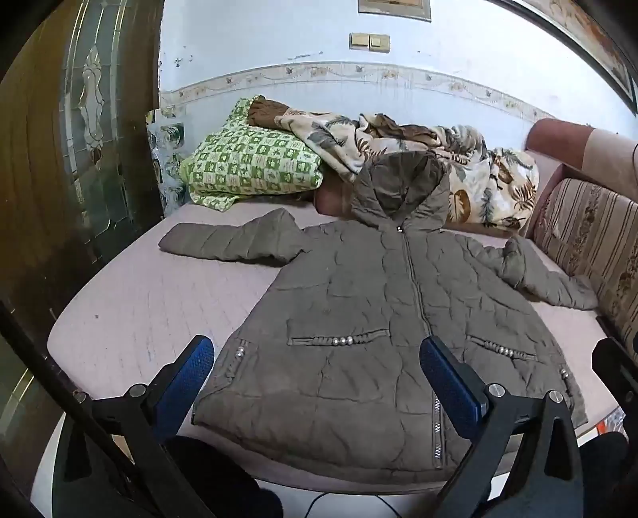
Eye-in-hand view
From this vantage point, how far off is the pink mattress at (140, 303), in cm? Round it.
39 cm
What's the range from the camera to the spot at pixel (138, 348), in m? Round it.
0.30 m
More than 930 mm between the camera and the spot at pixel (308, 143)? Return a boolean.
False
